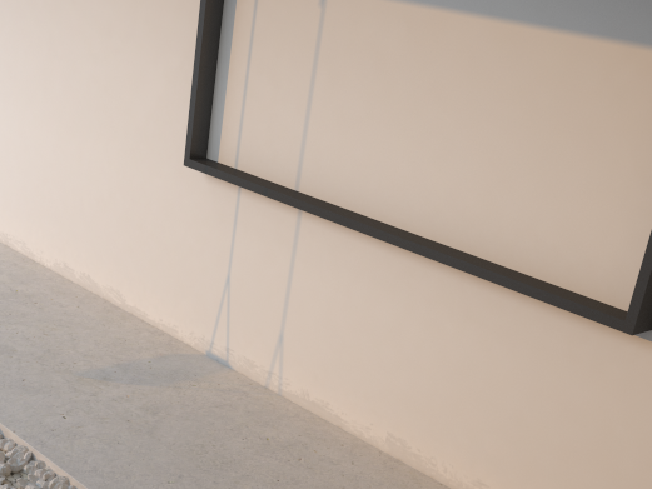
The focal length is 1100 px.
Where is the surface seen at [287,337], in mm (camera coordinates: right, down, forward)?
(-145, 346, 4186)

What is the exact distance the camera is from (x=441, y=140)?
360cm

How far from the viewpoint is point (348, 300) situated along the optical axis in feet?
13.0

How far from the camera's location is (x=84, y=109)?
4.96 m

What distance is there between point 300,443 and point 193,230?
3.60ft

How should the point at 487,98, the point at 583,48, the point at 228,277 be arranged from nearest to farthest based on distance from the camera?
the point at 583,48, the point at 487,98, the point at 228,277

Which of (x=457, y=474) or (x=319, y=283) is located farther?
(x=319, y=283)

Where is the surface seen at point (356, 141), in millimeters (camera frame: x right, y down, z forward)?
(96, -337, 3849)

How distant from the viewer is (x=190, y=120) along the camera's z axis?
4.30 m

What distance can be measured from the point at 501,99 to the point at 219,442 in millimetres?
1435

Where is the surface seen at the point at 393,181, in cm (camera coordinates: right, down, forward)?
(22, -20, 375)

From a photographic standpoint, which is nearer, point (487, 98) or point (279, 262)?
point (487, 98)

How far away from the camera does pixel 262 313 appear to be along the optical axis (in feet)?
14.0

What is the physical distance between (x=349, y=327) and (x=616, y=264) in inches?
41.9

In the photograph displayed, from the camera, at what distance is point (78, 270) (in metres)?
5.12

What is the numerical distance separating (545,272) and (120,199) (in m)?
2.14

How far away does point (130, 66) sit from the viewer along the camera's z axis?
4700 millimetres

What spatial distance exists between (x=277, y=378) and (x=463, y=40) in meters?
1.45

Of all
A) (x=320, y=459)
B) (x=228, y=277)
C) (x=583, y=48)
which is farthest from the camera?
(x=228, y=277)

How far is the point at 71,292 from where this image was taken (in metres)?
5.03

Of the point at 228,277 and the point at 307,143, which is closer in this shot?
the point at 307,143

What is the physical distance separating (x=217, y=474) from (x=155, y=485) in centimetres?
23

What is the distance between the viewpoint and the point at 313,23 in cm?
394
